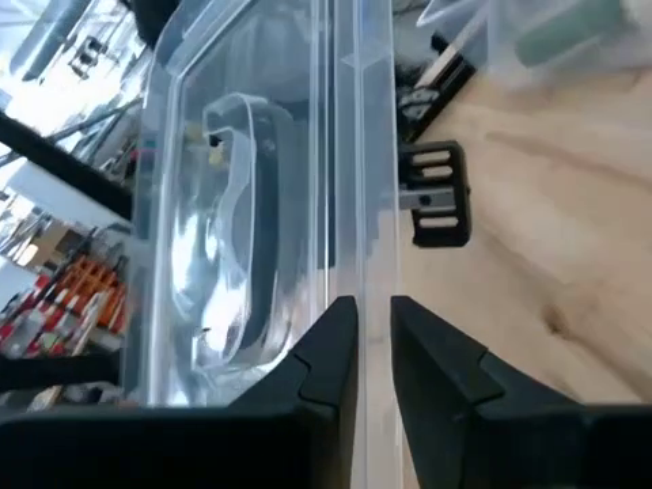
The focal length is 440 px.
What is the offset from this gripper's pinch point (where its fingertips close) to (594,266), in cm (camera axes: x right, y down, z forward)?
(19.6, -0.1, 22.9)

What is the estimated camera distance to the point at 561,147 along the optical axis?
448mm

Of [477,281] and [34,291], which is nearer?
[477,281]

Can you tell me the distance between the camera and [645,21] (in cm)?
45.5

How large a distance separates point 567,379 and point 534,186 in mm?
212

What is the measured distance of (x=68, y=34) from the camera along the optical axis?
12.990ft

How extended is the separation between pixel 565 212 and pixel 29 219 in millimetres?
4692

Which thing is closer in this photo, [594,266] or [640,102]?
[594,266]

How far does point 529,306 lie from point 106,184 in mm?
614

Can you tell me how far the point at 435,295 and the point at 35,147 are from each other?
602 mm

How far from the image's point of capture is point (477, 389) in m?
0.06

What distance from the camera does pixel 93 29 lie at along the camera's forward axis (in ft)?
13.22

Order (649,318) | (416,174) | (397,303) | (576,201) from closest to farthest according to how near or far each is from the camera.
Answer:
(397,303)
(416,174)
(649,318)
(576,201)

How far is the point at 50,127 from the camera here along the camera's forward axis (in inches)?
157.37

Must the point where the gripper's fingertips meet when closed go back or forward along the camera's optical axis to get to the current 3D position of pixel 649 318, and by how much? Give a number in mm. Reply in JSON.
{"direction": "forward", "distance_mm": 174}

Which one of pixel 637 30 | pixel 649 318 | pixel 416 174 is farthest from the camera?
pixel 637 30

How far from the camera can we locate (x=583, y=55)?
495mm

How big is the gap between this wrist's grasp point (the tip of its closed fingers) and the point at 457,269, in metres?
0.38

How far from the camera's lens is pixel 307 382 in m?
0.06

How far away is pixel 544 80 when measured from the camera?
54.1cm

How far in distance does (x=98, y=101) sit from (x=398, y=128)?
4185mm

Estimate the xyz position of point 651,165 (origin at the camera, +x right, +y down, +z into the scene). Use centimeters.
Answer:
(26.4, -6.4, 35.0)

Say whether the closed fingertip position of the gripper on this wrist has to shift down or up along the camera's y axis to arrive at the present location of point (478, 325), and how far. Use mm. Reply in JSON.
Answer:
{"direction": "down", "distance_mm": 55}

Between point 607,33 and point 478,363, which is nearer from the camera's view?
point 478,363

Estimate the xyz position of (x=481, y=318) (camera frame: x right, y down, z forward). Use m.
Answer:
(0.142, 0.068, 0.400)

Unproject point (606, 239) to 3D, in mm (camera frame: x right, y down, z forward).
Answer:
(223, -4, 344)

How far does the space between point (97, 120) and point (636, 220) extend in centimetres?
460.7
